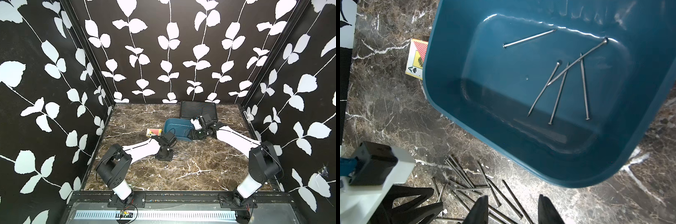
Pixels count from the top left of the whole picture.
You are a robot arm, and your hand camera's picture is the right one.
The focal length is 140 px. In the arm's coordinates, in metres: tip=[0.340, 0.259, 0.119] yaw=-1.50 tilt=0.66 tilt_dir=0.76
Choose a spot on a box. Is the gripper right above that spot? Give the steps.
Box: pixel (452, 59)
Where the gripper would land: (545, 165)
Offset right in the picture ≈ -0.133 m
Offset up in the picture ≈ 0.143 m
Picture right, in the arm's axes = (cos(yaw), sin(yaw)) = (cos(-1.50), sin(-1.50)) = (0.071, -0.997)
Picture up, in the arm's axes = (-sin(yaw), cos(yaw)) = (0.997, 0.071)
Move = offset right × picture right + offset up × picture up = -0.133 × (0.071, -0.997) + 0.143 × (0.997, 0.071) = (0.133, 0.143) m
New position = tip + move = (0.340, 0.259) + (0.133, 0.143) = (0.473, 0.402) m
Distance to move = √(0.133² + 0.143²) = 0.195 m
Lined up (within 0.02 m)? 0.195 ≥ 0.02, so no
